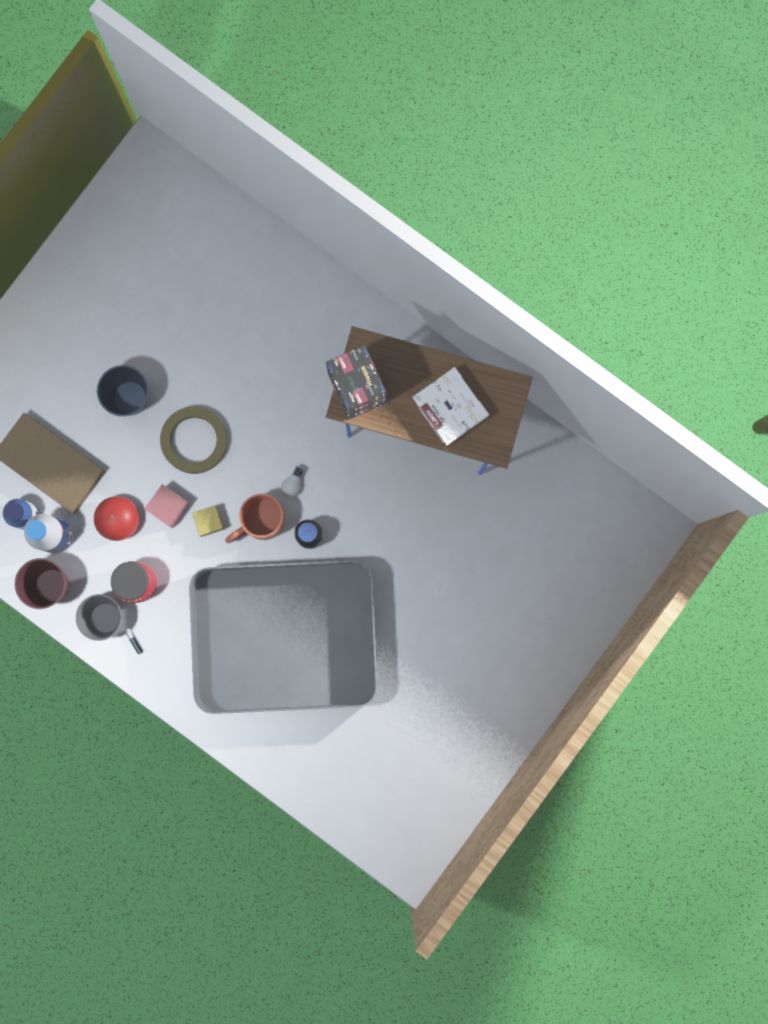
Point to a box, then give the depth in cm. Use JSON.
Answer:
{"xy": [49, 463], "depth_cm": 298.3}

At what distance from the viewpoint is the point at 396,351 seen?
107.33 inches

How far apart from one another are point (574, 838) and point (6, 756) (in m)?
1.13

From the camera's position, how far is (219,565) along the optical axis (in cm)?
301.0

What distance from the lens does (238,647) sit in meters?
3.00

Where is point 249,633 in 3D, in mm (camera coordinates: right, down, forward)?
(-219, 198, 2999)

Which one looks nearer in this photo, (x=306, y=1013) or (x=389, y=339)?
(x=389, y=339)

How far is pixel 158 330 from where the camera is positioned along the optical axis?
3.04 m

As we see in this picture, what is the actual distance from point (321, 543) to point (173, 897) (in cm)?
96.4

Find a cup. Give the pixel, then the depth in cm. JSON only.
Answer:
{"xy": [98, 617], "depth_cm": 299.9}

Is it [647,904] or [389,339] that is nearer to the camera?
[389,339]

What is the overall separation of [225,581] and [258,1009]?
1.03m

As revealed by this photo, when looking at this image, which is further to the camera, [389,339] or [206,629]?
[206,629]

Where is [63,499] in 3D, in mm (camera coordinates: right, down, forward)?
(-519, -20, 2979)

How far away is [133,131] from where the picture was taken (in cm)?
305.8

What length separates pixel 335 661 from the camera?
9.832 feet

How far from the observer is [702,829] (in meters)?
3.61

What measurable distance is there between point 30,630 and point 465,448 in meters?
1.27

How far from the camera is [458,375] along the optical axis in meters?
2.69
